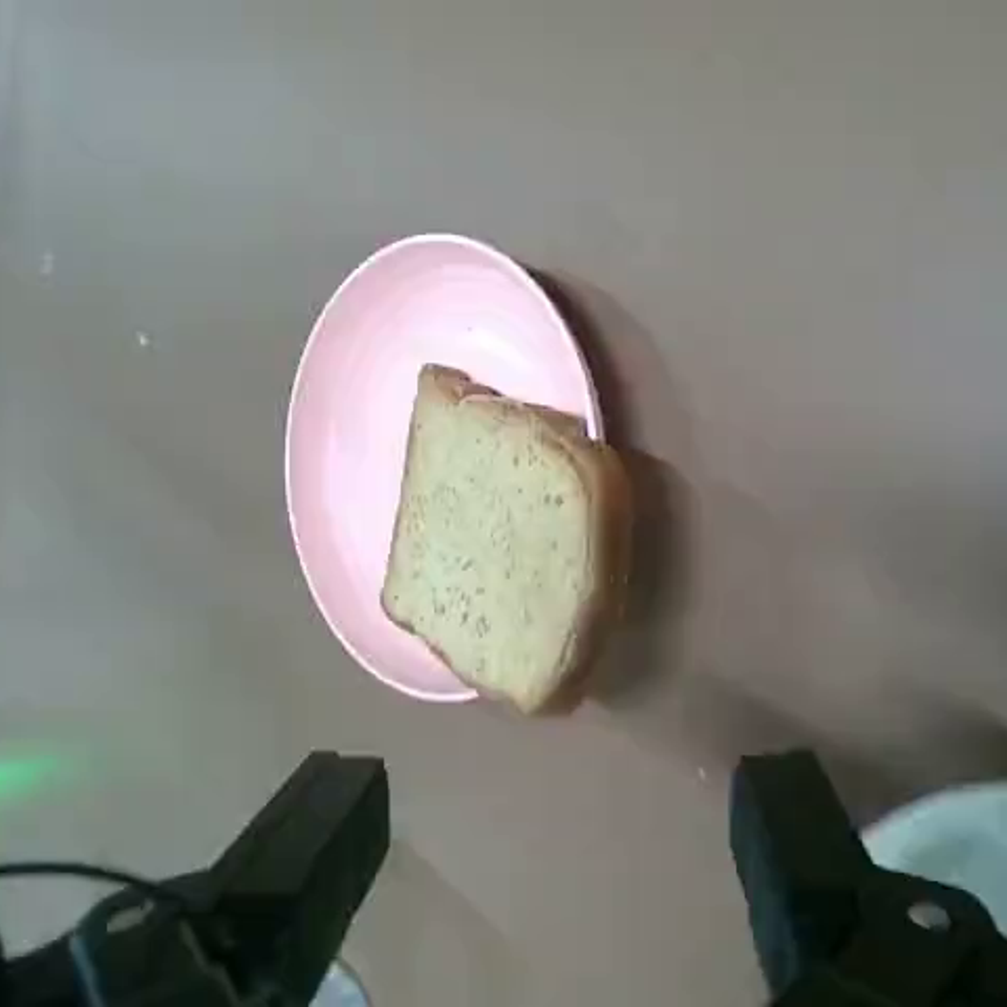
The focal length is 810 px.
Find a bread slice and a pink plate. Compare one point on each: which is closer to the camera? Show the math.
Bread slice: pixel (510, 546), depth ~ 29.4 cm
Pink plate: pixel (439, 298), depth ~ 36.0 cm
Compare the depths: 29.4 < 36.0
Answer: bread slice
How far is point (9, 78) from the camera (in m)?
0.670
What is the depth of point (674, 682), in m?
0.311
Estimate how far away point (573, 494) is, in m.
0.269
